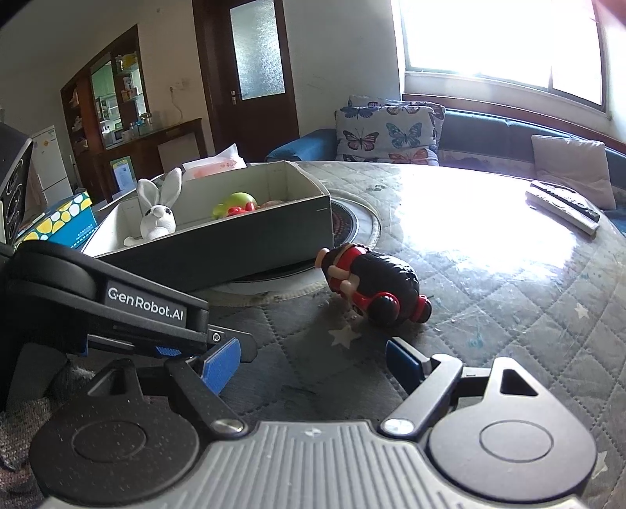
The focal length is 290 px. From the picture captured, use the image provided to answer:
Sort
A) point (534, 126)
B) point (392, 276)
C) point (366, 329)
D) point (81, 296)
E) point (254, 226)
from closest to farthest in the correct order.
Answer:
1. point (81, 296)
2. point (392, 276)
3. point (366, 329)
4. point (254, 226)
5. point (534, 126)

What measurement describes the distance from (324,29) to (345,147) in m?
0.96

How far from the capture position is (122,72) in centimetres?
216.2

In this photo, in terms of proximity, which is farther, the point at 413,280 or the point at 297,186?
the point at 297,186

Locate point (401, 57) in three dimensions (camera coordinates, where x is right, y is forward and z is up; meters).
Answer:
(0.663, 1.683, 1.614)

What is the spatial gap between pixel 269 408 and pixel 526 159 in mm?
1986

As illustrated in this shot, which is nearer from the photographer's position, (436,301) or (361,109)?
(436,301)

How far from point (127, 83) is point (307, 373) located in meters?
3.79

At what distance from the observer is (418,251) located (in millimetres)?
306

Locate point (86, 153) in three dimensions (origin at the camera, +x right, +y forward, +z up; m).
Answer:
(-3.343, 3.032, 1.741)

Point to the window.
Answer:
(501,43)

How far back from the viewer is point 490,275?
0.26 m

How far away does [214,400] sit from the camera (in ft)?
0.21

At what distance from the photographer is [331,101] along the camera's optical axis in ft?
5.92

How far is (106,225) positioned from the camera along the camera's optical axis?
31.5 centimetres

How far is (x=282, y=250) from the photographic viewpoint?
29.8 centimetres

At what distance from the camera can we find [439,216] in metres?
0.38

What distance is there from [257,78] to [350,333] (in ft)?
8.89

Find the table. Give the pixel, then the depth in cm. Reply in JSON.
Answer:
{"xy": [489, 235], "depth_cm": 32.1}
